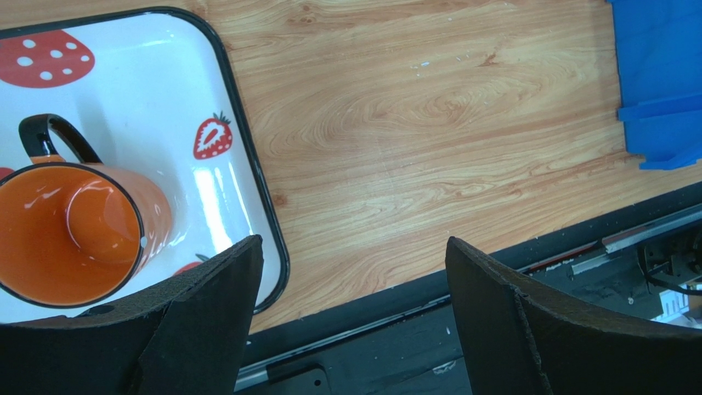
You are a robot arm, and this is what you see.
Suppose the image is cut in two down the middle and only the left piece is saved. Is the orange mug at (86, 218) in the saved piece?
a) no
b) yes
b)
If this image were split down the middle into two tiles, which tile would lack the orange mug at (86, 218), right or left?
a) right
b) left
a)
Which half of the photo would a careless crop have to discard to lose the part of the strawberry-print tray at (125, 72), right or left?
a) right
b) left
b)
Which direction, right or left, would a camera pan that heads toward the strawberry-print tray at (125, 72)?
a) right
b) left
b)
